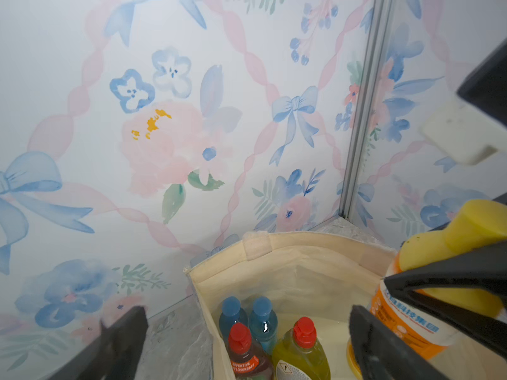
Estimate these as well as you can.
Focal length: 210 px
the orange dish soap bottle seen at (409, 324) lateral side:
Right
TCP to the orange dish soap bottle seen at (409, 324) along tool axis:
3.9 centimetres
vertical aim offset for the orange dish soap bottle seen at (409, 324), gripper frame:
6.8 centimetres down
